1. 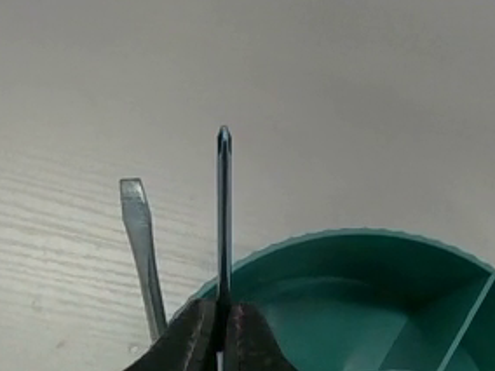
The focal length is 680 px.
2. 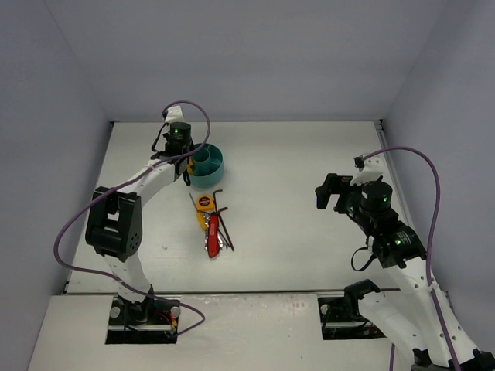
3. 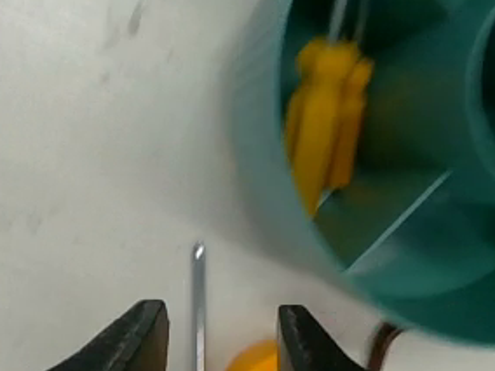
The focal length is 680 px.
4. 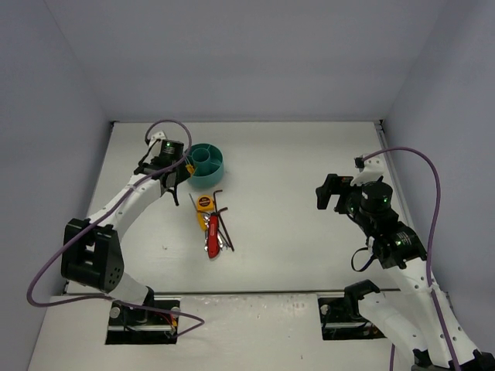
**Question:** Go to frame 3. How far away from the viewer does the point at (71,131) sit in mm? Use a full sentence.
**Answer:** The estimated depth of the point at (71,131) from the camera is 262 millimetres.

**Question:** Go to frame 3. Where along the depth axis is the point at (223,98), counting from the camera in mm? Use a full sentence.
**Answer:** From where the picture was taken, the point at (223,98) is about 275 millimetres away.

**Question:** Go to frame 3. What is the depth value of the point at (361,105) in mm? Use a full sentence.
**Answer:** The distance from the camera to the point at (361,105) is 213 millimetres.

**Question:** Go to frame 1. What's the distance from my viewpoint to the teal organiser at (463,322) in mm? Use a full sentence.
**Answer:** The scene depth at the teal organiser at (463,322) is 202 millimetres.

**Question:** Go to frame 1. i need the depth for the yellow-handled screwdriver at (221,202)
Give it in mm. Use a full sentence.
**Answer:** The photo places the yellow-handled screwdriver at (221,202) at a depth of 301 millimetres.

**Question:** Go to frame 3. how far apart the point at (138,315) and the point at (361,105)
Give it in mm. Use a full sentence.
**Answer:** The point at (138,315) and the point at (361,105) sit about 110 millimetres from each other.

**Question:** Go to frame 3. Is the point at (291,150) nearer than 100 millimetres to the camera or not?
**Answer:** no

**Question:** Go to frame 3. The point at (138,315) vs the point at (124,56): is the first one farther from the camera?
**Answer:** no

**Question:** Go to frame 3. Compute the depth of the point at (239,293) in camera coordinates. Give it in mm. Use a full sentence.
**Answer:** The estimated depth of the point at (239,293) from the camera is 277 millimetres.

